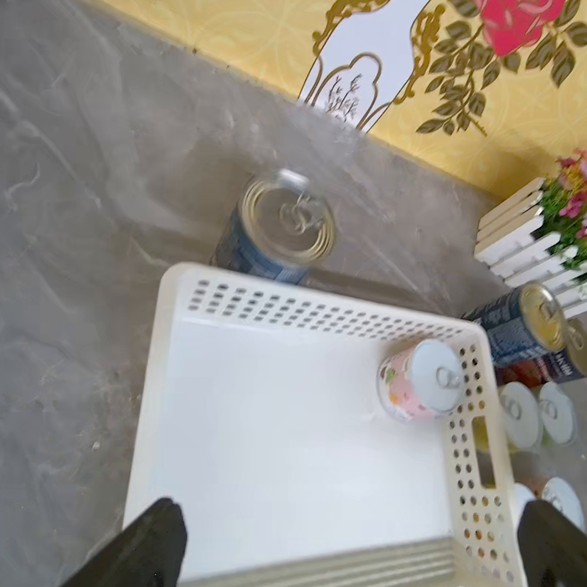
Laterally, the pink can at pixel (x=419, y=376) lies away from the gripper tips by 3.0 inches to the right.
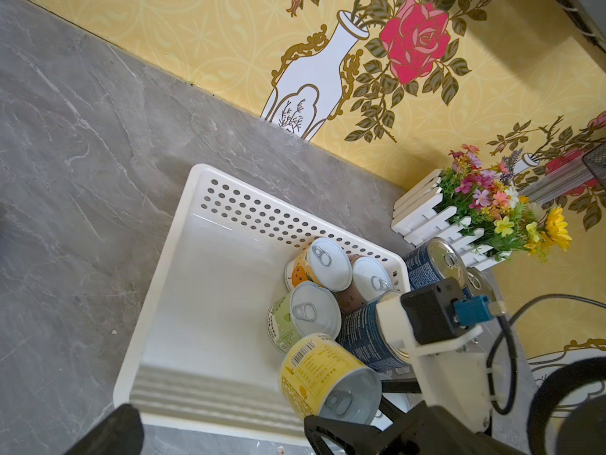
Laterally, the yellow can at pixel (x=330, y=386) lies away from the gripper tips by 1.8 inches to the right.
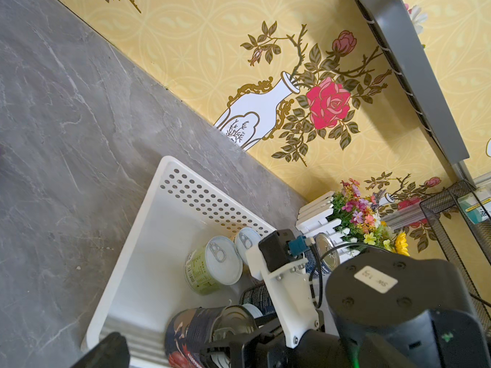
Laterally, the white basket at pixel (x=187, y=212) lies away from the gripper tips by 3.8 inches to the left.
